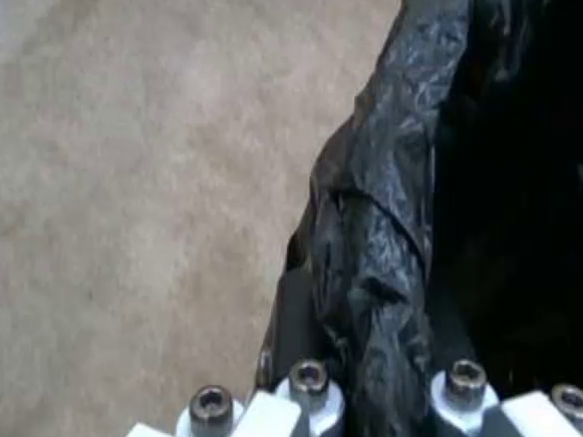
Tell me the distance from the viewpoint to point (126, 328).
Somewhere near 48.8 cm.
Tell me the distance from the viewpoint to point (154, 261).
Somewhere near 54.2 cm.
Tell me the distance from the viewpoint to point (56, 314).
Somewhere near 47.1 cm.
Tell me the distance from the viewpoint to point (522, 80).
Somewhere near 16.9 cm.
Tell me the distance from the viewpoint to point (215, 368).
Somewhere near 49.9 cm.
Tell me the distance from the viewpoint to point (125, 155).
Somewhere near 60.9 cm.
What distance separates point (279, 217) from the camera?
Approximately 64.7 cm.
